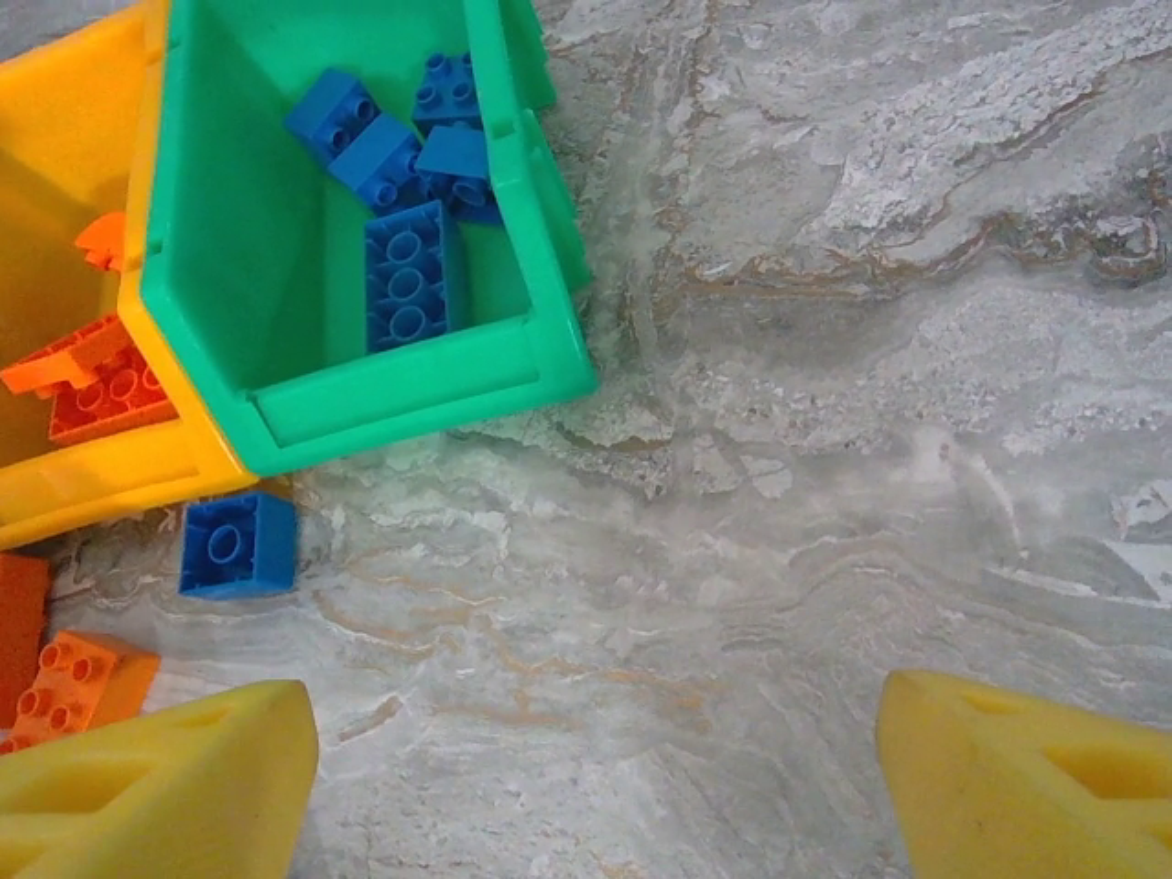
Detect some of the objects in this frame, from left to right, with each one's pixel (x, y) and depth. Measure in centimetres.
- orange toy brick: [24, 583]; 27.3 cm
- orange toy brick: [75, 359]; 25.1 cm
- yellow plastic bin: [81, 112]; 28.8 cm
- orange toy brick: [83, 682]; 24.0 cm
- orange toy brick: [101, 240]; 29.4 cm
- orange toy brick: [127, 394]; 27.2 cm
- blue toy brick: [240, 546]; 24.1 cm
- green plastic bin: [253, 266]; 24.7 cm
- blue toy brick: [337, 108]; 28.0 cm
- blue toy brick: [378, 165]; 26.3 cm
- blue toy brick: [416, 288]; 25.9 cm
- blue toy brick: [445, 94]; 28.1 cm
- blue toy brick: [453, 162]; 25.2 cm

